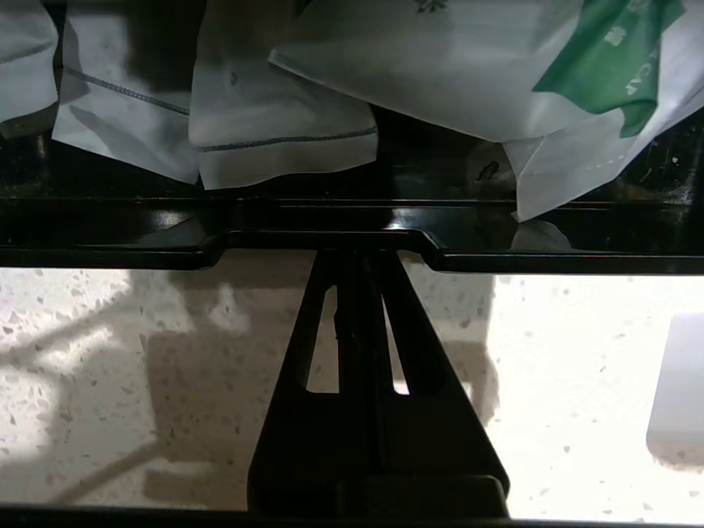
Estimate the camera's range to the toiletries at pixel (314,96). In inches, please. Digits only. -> 4.2
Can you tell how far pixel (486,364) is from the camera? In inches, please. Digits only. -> 6.5
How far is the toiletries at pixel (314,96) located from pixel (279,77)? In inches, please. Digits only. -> 0.3
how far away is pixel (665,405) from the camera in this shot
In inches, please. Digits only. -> 6.8
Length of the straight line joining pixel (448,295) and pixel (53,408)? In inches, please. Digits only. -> 5.7
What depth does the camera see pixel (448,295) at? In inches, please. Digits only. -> 6.2
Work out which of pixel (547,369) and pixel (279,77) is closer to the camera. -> pixel (279,77)
